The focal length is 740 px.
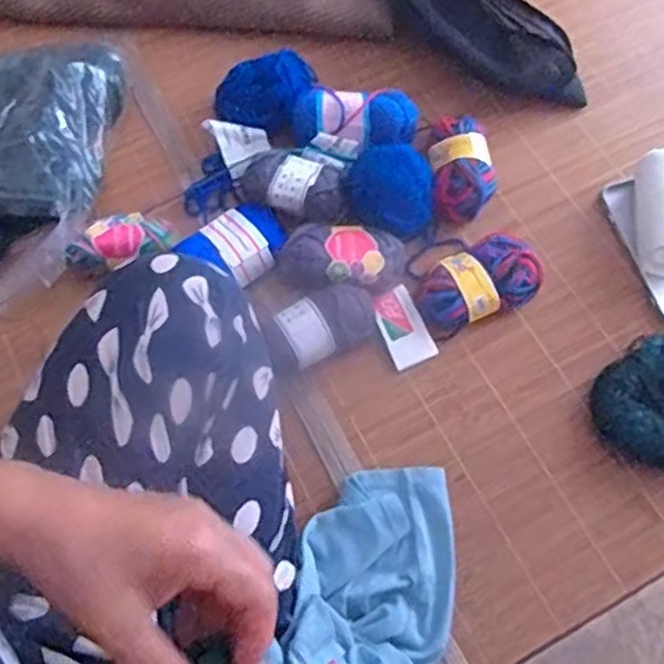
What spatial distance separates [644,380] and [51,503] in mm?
481

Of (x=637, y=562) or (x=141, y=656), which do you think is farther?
(x=637, y=562)

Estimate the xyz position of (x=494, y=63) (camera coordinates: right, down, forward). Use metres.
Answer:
(0.173, -0.288, 0.761)

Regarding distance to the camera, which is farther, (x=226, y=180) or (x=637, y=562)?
(x=226, y=180)

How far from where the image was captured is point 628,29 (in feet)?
2.644

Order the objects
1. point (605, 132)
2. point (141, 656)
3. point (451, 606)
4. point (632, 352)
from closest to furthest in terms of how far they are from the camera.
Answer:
point (141, 656), point (451, 606), point (632, 352), point (605, 132)

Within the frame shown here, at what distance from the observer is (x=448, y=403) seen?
2.137 ft

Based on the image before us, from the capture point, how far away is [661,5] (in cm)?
82.3

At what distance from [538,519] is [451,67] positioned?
0.460 meters

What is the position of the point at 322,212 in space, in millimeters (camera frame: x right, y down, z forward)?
(-10, -112, 666)

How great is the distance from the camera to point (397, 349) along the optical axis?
0.660 metres

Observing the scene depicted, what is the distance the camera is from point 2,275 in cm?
62.3

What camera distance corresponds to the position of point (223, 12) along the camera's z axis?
2.518ft

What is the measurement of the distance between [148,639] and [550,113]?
0.628 m

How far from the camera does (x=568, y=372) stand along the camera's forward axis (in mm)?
662

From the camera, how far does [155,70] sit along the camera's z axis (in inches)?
29.94

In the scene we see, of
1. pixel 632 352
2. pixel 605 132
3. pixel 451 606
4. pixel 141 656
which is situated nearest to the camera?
pixel 141 656

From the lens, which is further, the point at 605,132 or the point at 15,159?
the point at 605,132

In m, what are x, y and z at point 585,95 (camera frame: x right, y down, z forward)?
(0.263, -0.247, 0.748)

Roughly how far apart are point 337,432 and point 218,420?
0.514ft

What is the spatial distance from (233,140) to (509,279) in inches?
11.59

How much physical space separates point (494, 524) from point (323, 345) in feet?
0.648

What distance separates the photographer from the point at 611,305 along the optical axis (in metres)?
0.693
